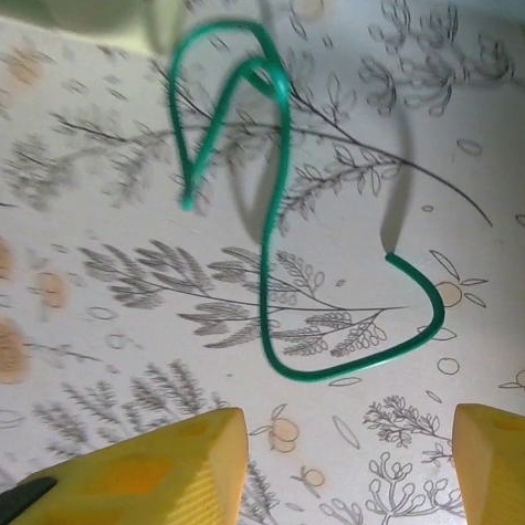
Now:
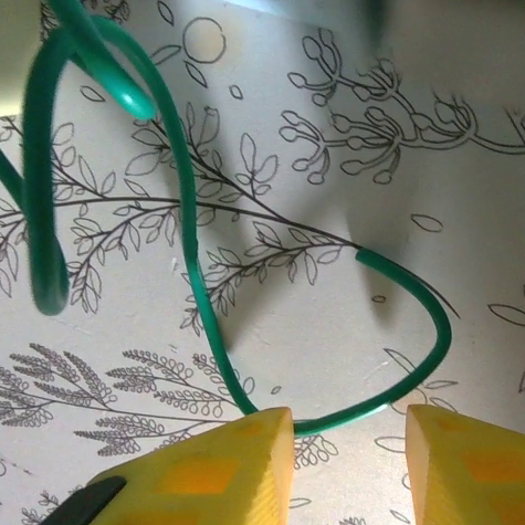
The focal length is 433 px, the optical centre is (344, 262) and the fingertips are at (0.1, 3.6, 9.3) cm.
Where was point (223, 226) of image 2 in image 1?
[309, 147]
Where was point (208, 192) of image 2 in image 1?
[300, 120]
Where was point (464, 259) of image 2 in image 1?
[498, 177]
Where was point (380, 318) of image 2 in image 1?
[428, 225]
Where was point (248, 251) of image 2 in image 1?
[327, 167]
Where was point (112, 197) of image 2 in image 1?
[225, 122]
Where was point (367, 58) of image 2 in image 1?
[430, 14]
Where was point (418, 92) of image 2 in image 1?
[468, 41]
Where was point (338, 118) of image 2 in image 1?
[405, 63]
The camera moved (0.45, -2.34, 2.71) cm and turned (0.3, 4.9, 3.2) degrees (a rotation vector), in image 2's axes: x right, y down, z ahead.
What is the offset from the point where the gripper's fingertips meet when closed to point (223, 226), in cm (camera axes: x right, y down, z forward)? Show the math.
Match in image 1: (309, 147)
Lens distortion: small
Corrected for the turn = (309, 147) rotated by (-0.3, -4.9, -3.2) degrees = (265, 151)
Disparity in y = 151 - 226 = -75 px
Pixels from centre = 151 - 262 = -111 px
Depth = (focal length * move down - pixels from centre * move ahead) / disparity = (433 * (-2.34) - (-111) * 2.71) / (-75) = (-1013.22 - (-300.81)) / (-75) = -712.41 / (-75) = 9.5 cm
Right of the camera = (x - centre x) * depth / focal length = (223 - 344) * 9.5 / 433 = -2.7 cm
Down from the camera = (y - centre y) * depth / focal length = (226 - 262) * 9.5 / 433 = -0.8 cm
From the fingertips = (right, down, depth) - fingertips = (-2.7, -0.8, 9.5) - (0.1, 3.6, 9.3) = (-2.8, -4.4, 0.2) cm
Between the fingers? no
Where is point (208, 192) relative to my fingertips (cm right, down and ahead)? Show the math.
Match in image 1: (300, 120)
Lens distortion: small
Corrected for the turn = (300, 120) rotated by (-0.3, -4.9, -3.2) degrees = (254, 124)
Disparity in y = 124 - 192 = -68 px
Pixels from centre = 124 - 262 = -138 px
Depth = (focal length * move down - pixels from centre * move ahead) / disparity = (433 * (-2.34) - (-138) * 2.71) / (-68) = (-1013.22 - (-373.98)) / (-68) = -639.24 / (-68) = 9.4 cm
Right of the camera = (x - centre x) * depth / focal length = (208 - 344) * 9.4 / 433 = -3.0 cm
Down from the camera = (y - centre y) * depth / focal length = (192 - 262) * 9.4 / 433 = -1.5 cm
From the fingertips = (right, down, depth) - fingertips = (-3.0, -1.5, 9.4) - (0.1, 3.6, 9.3) = (-3.1, -5.1, 0.1) cm
Between the fingers? no
